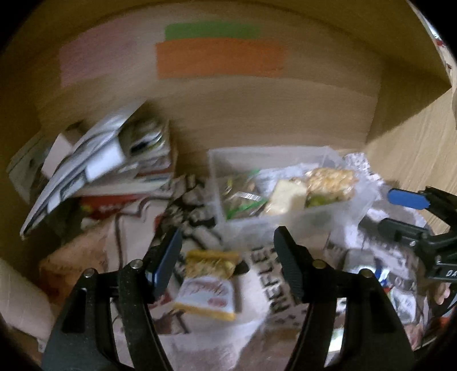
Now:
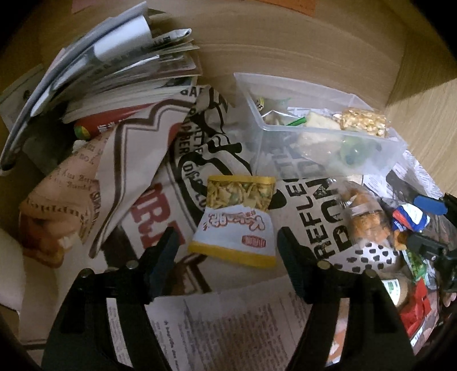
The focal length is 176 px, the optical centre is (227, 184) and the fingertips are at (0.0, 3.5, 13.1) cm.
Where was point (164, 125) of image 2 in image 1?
[149, 217]
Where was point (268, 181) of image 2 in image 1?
[232, 256]
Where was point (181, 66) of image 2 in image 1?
[157, 165]
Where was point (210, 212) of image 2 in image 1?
[187, 281]
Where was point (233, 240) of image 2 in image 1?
[203, 302]
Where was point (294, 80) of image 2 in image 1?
[266, 147]
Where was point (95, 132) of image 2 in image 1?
[98, 211]
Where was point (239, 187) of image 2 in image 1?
[209, 262]
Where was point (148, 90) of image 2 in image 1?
[135, 184]
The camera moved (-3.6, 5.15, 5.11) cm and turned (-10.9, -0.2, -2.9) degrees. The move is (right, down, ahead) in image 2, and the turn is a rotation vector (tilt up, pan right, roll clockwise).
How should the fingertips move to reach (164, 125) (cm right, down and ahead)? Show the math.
Same point in image 1: (149, 217)
Lens distortion: too large to triangulate
Depth ≈ 14.7 cm
Right of the camera ≈ -5.8 cm
Down from the camera ≈ -5.4 cm
From the fingertips = (right, down, depth) − fingertips = (-5.8, -5.4, 14.7) − (0.0, 3.5, 13.1) = (-5.8, -8.9, 1.6) cm
Between the fingers? no
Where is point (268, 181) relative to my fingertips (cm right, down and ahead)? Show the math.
Same point in image 1: (232, 256)
Lens distortion: too large to triangulate
Depth ≈ 16.4 cm
Right of the camera = (x − centre x) × depth ÷ focal length = (268 − 227) × 16.4 ÷ 176 = 3.8 cm
Down from the camera = (y − centre y) × depth ÷ focal length = (181 − 184) × 16.4 ÷ 176 = -0.3 cm
From the fingertips = (right, down, depth) − fingertips = (3.8, -0.3, 16.4) − (0.0, 3.5, 13.1) = (3.8, -3.8, 3.3) cm
Between the fingers? no
